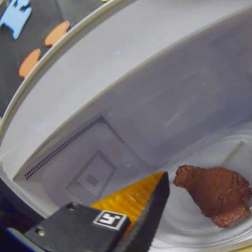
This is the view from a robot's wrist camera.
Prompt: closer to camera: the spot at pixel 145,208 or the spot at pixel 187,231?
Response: The spot at pixel 145,208.

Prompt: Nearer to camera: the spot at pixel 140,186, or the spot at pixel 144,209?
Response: The spot at pixel 144,209.

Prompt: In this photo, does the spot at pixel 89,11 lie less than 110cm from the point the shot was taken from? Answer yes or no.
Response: Yes.

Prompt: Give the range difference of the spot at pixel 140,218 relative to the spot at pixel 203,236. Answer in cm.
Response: Roughly -6.4cm.

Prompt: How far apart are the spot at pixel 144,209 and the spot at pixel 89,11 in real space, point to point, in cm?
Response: Roughly 65.1cm.

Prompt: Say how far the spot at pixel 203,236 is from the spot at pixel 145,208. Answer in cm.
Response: Roughly 11.6cm.

